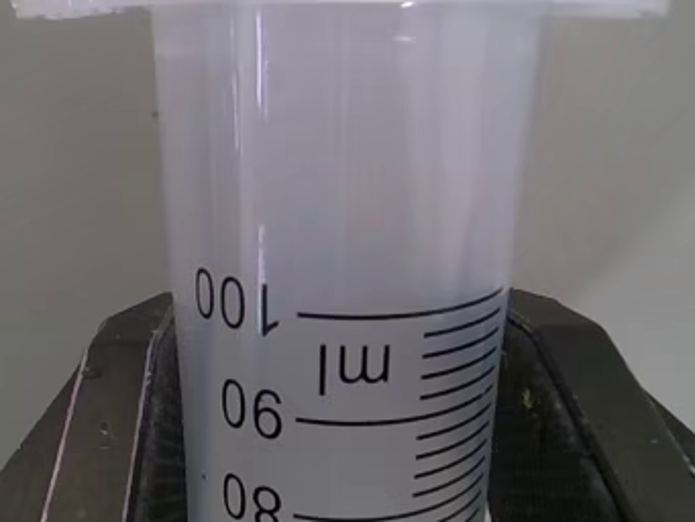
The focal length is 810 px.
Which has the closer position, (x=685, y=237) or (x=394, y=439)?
(x=394, y=439)

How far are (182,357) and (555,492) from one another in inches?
1.40

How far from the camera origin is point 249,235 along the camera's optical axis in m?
0.071

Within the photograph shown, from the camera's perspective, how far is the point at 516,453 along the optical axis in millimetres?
80

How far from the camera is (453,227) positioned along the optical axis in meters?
0.071

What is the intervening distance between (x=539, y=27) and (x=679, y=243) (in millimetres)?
46

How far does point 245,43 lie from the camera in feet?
0.221

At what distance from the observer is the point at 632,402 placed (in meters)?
0.070

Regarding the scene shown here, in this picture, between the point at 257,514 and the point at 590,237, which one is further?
the point at 590,237

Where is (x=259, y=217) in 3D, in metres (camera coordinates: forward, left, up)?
(0.070, 0.008, 0.004)

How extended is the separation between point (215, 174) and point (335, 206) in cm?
1.1

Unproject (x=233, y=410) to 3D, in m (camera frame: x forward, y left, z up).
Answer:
(0.074, 0.011, -0.014)

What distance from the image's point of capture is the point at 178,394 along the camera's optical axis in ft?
0.257

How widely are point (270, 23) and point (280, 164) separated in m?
0.012

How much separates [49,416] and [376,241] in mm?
32

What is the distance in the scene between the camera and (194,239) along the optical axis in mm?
73

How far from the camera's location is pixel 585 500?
65 millimetres

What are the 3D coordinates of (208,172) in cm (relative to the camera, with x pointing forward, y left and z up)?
(7.1, 1.2, 0.8)

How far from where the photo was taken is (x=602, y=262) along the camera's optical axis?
0.359ft

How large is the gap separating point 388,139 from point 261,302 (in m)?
0.018

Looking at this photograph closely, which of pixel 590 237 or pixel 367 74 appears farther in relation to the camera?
pixel 590 237
